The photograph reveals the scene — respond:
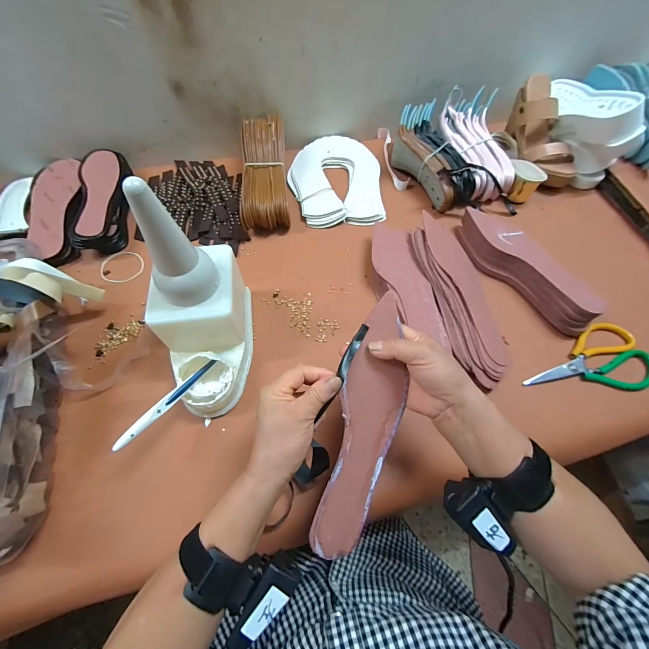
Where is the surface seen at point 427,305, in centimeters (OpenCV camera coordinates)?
(15.3, -2.8, 44.9)

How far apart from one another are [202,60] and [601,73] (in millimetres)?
816

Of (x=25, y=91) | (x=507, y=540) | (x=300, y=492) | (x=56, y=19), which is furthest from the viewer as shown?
(x=25, y=91)

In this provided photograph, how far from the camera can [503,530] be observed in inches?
10.39

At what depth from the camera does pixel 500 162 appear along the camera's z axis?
576 millimetres

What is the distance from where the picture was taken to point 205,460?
0.381 m

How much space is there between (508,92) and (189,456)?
0.939 meters

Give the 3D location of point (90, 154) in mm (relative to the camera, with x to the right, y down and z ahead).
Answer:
(-435, -317, 561)

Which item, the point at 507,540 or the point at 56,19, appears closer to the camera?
the point at 507,540

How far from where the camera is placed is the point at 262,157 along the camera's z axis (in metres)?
0.557

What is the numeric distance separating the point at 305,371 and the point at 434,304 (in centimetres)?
25.1

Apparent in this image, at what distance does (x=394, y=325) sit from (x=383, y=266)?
0.620 feet

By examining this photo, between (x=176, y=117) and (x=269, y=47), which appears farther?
(x=176, y=117)

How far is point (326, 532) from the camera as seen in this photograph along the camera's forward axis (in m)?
0.298

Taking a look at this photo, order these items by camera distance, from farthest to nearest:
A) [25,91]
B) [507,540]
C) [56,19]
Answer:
[25,91], [56,19], [507,540]

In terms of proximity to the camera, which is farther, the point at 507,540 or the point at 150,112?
the point at 150,112

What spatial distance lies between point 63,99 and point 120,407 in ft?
1.736

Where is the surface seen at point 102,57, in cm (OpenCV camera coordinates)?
(-35.3, -42.4, 47.9)

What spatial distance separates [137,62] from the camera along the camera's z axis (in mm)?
493

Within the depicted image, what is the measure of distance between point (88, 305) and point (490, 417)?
56.2cm

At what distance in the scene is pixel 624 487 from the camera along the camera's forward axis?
2.716ft

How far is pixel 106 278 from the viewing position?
1.613 ft

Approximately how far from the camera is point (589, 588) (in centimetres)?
24.3
